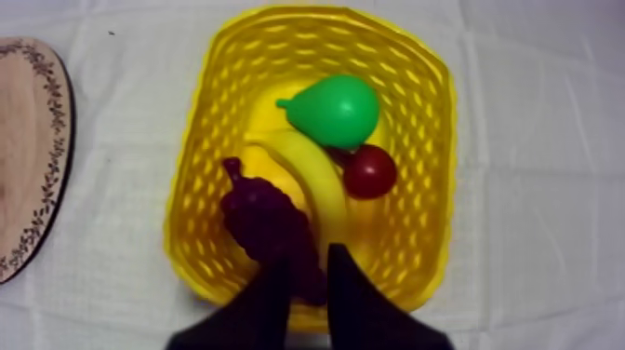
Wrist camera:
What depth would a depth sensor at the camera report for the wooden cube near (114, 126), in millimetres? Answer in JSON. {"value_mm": null}
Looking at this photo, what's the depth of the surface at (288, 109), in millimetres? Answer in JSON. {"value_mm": 310}
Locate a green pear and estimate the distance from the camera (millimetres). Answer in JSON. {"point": [335, 111], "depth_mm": 277}
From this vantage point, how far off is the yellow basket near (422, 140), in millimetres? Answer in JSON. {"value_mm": 280}
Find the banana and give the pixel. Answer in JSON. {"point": [321, 181]}
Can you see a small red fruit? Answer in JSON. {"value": true}
